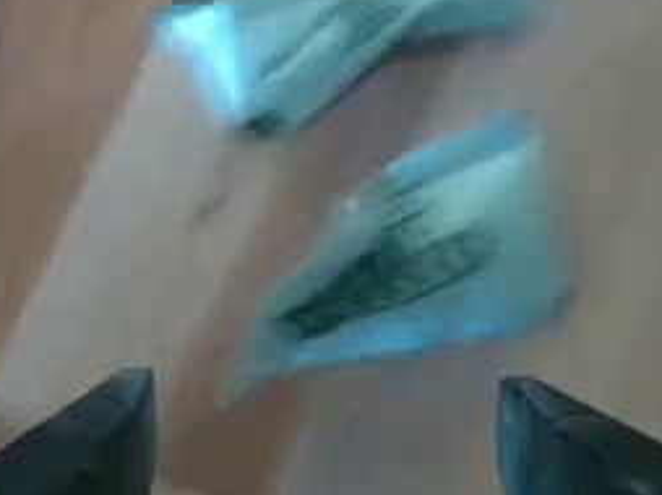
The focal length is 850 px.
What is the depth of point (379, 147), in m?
0.132
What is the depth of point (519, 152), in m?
0.131
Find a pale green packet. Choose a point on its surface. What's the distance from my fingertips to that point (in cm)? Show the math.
Where the fingertips would meet: at (339, 422), depth ~ 11.0 cm
Pale green packet: at (431, 269), depth ~ 12.5 cm
Forward = object depth - fingertip depth = 12.5 - 11.0 = 1.5 cm
Right of the fingertips ~ 1.5 cm
Down from the fingertips ~ -2.0 cm
Total distance = sqrt(forward**2 + right**2 + down**2) = sqrt(1.5**2 + 1.5**2 + (-2.0)**2) = 2.9 cm
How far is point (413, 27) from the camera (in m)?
0.130
